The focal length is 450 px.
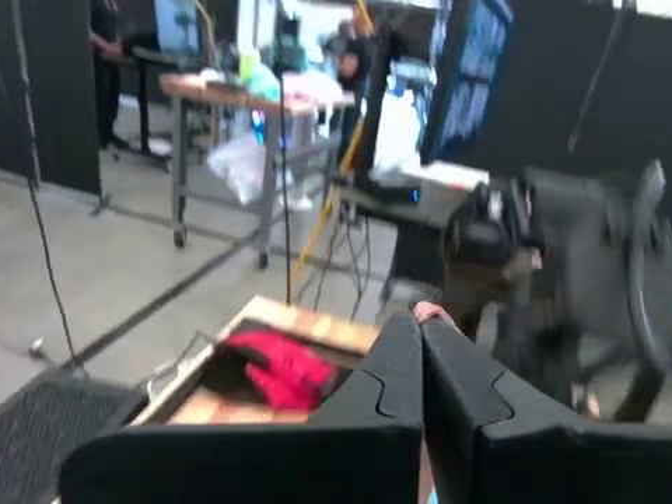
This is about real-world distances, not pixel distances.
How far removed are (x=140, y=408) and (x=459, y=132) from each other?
1.02m

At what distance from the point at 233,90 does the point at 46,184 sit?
1.91 metres

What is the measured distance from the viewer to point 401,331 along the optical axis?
0.09m

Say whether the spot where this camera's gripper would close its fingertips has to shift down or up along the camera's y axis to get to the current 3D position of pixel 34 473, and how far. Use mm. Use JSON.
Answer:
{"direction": "down", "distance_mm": 366}

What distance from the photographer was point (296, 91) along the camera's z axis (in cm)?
277.2

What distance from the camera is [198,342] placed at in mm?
2151

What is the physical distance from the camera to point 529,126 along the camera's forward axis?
2289mm

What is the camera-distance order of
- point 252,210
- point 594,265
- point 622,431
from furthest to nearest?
point 252,210 → point 594,265 → point 622,431

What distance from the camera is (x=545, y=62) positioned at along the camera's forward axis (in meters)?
2.18

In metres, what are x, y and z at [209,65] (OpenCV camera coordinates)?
(-1.088, -1.622, 4.057)

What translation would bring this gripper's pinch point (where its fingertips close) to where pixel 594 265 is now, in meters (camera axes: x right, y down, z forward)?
(0.128, -0.012, 0.139)

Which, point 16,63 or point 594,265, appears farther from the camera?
point 16,63

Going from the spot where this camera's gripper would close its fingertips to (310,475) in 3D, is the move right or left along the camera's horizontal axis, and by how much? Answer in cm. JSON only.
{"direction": "left", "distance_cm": 2.3}

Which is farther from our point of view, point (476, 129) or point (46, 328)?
point (46, 328)

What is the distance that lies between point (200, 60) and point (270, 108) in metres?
1.98

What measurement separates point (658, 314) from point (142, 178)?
440.3 centimetres

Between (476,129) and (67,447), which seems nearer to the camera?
(67,447)

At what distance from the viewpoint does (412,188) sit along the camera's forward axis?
3.701 feet

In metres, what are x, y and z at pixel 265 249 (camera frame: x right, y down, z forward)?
(-0.437, -0.013, 2.923)

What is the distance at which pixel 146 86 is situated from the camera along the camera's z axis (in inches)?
166.45

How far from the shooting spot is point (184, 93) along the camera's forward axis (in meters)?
2.57

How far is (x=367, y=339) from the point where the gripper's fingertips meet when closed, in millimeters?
875

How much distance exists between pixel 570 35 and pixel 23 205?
11.704ft

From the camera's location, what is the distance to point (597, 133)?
219.2cm

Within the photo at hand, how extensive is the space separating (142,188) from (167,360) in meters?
2.30

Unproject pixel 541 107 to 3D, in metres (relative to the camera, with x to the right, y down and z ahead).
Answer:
(1.055, -0.746, 2.243)

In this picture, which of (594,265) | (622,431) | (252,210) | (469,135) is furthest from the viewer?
(252,210)
